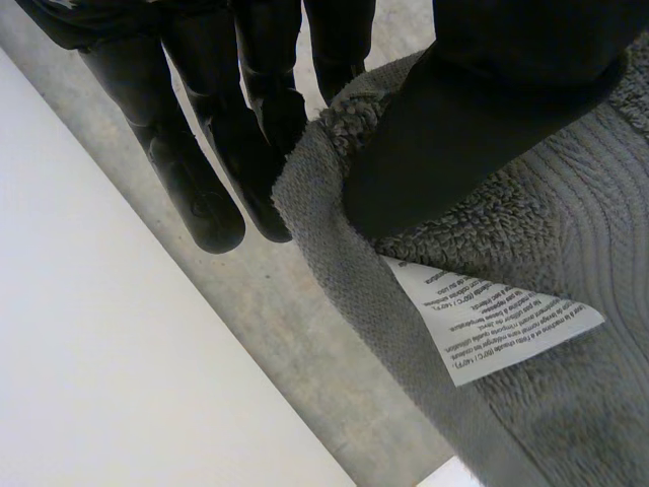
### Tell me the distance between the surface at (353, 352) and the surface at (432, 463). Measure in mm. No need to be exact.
246

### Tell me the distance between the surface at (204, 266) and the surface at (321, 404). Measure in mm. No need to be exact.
343

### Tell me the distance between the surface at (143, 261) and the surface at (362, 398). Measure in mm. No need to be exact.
464

